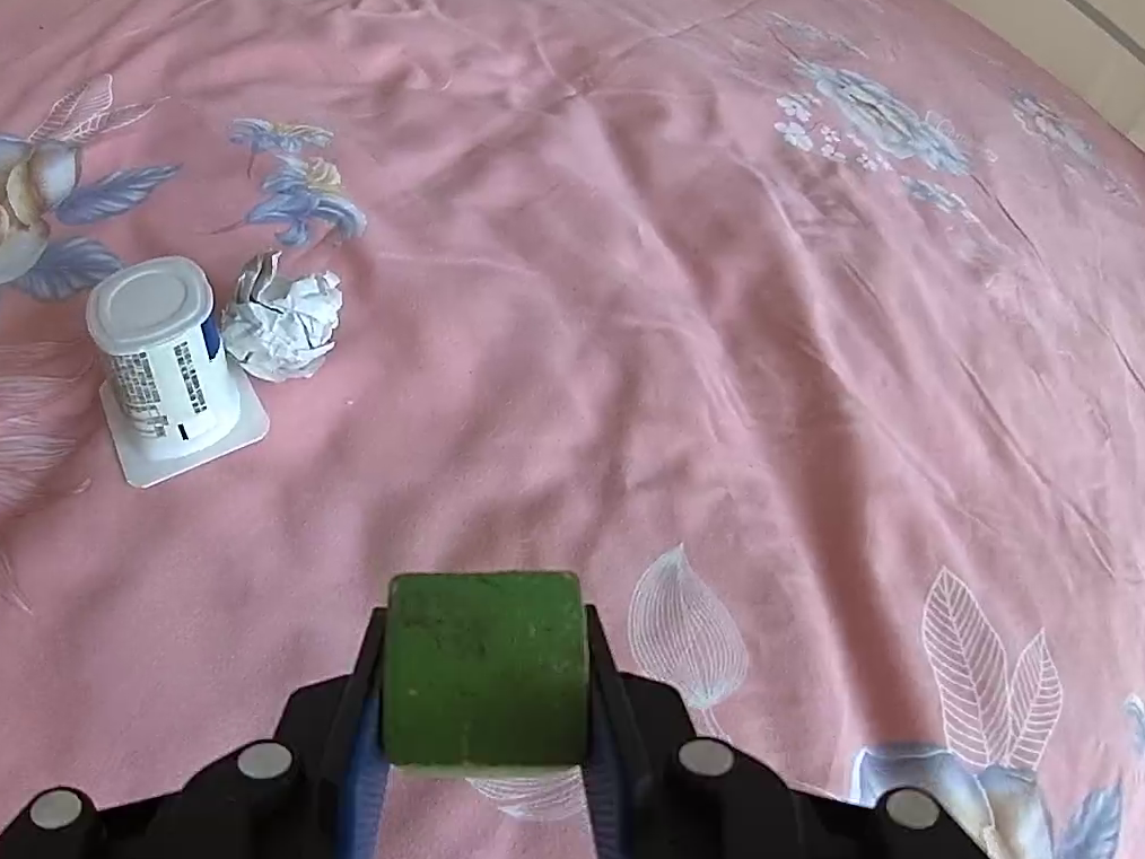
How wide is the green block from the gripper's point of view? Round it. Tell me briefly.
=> Around 1 inch across.
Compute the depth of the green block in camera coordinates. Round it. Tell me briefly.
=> Roughly 4 inches.
